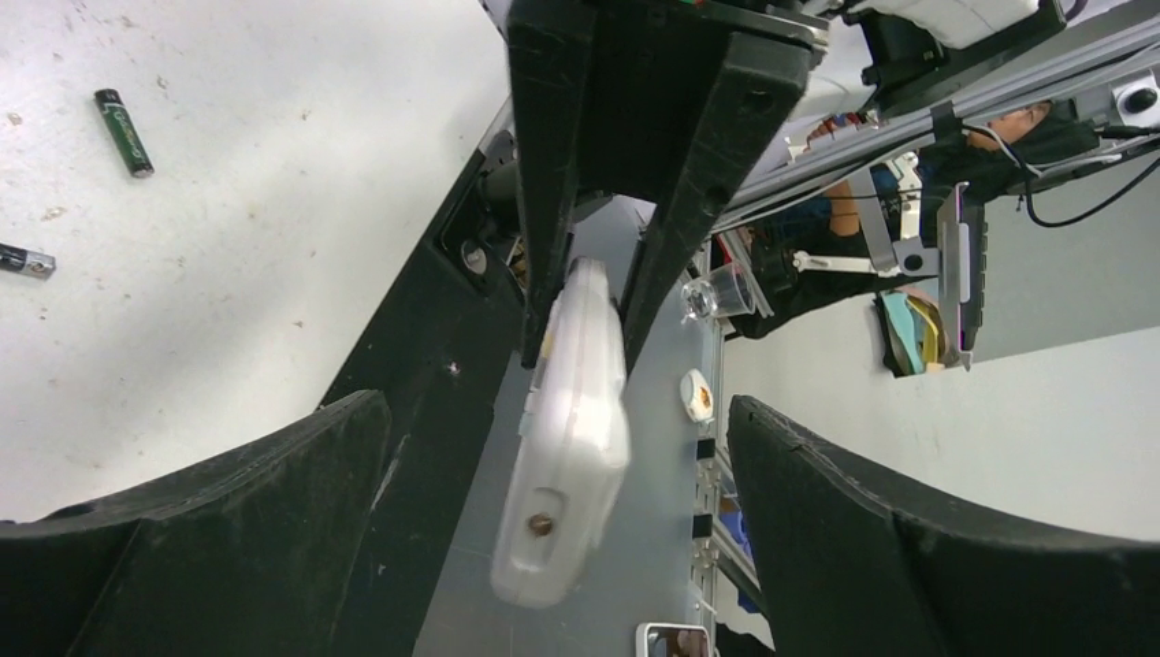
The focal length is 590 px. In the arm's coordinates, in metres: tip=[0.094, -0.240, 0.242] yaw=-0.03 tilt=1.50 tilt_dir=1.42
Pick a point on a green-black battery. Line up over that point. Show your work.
Green-black battery: at (110, 106)
Going straight down, the gripper lands at: (556, 403)
Gap right in the image ≈ -0.082 m
Gap up in the image ≈ 0.186 m
Image right, in the arm's axes = (cos(yaw), sin(yaw)) = (cos(-0.03), sin(-0.03)) = (1.000, -0.030)
Image up, in the arm's axes = (-sin(yaw), cos(yaw)) = (0.030, 1.000)
Move = gap right × image right + gap up × image up = -0.082 × (1.000, -0.030) + 0.186 × (0.030, 1.000) = (-0.076, 0.188) m
Goal = tip + move = (0.094, -0.240) + (-0.076, 0.188) = (0.018, -0.052) m
Length of the move = √((-0.076)² + 0.188²) = 0.203 m
Lined up before moving (within 0.02 m)? 0.203 ≥ 0.02, so no
